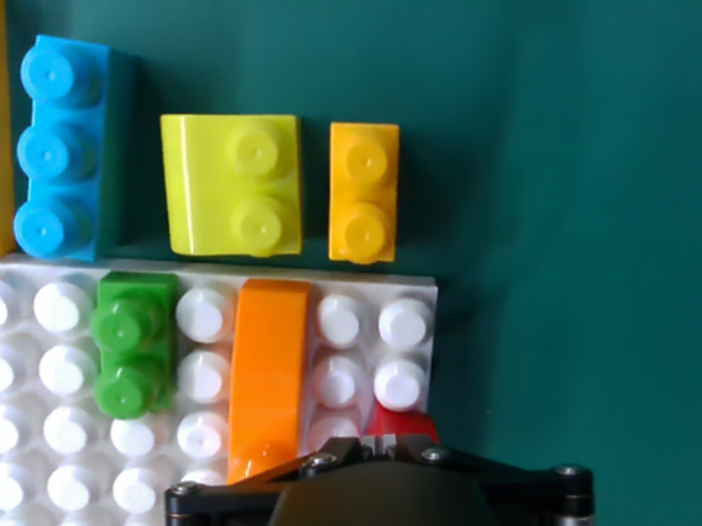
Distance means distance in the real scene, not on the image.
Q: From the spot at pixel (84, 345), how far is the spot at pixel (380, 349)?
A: Roughly 0.144 meters.
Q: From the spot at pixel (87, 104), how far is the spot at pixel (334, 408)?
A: Roughly 0.180 meters.
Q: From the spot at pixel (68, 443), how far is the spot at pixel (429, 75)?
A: Roughly 0.258 meters.
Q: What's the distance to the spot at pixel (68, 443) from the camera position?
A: Roughly 0.336 meters.
